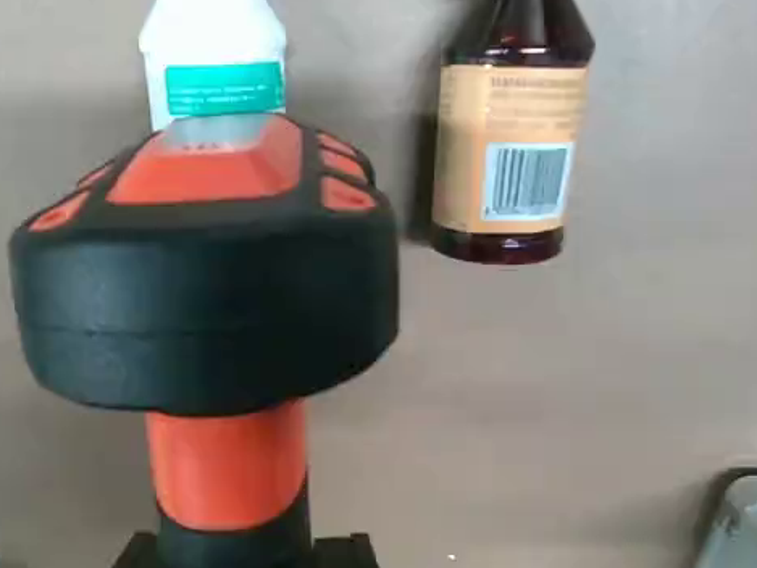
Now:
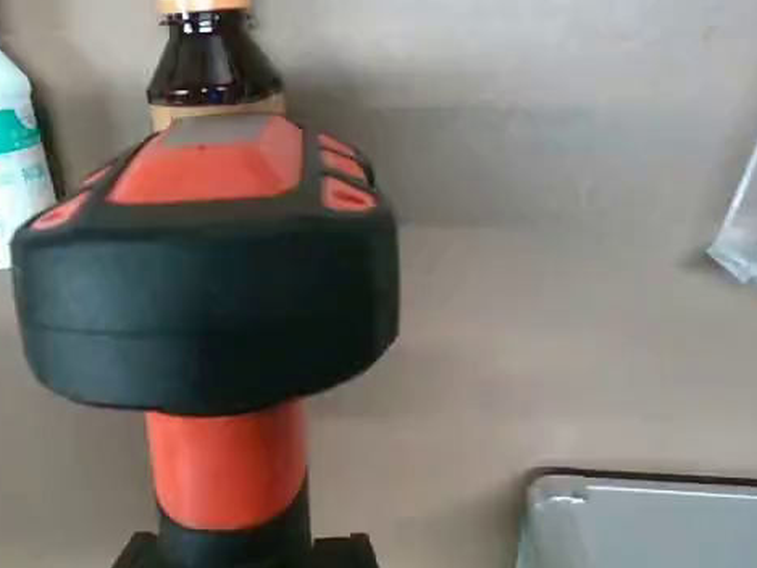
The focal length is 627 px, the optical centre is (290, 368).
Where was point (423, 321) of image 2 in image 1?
[652, 315]
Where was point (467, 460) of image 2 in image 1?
[663, 460]
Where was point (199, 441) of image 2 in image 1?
moved
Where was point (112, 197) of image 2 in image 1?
on the gripper
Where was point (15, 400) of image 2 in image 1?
hidden
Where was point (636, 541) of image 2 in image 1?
out of view
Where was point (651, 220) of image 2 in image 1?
out of view
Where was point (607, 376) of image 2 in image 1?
out of view
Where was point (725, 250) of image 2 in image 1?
out of view
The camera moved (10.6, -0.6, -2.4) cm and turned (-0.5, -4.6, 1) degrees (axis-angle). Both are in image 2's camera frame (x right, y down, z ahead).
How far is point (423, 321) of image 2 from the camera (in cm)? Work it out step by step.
Match in image 1: (652, 315)
Lens distortion: small
Corrected for the turn = (652, 315) rotated by (0.5, 4.6, -1) degrees = (722, 299)
Shift in x = 722 − 423 = 299 px
Pixels from centre = 722 − 290 = 432 px
Depth = (focal length × move right − pixels from centre × move ahead) ÷ shift = (627 × 10.6 − 432 × (-2.4)) ÷ 299 = (6646.2 − (-1036.8)) ÷ 299 = 7683 ÷ 299 = 25.7 cm
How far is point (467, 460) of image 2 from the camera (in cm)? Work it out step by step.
Match in image 1: (663, 460)
Lens distortion: small
Corrected for the turn = (663, 460) rotated by (0.5, 4.6, -1) degrees = (736, 452)
Shift in x = 736 − 467 = 269 px
Pixels from centre = 736 − 290 = 446 px
Depth = (focal length × move right − pixels from centre × move ahead) ÷ shift = (627 × 10.6 − 446 × (-2.4)) ÷ 269 = (6646.2 − (-1070.4)) ÷ 269 = 7716.6 ÷ 269 = 28.7 cm
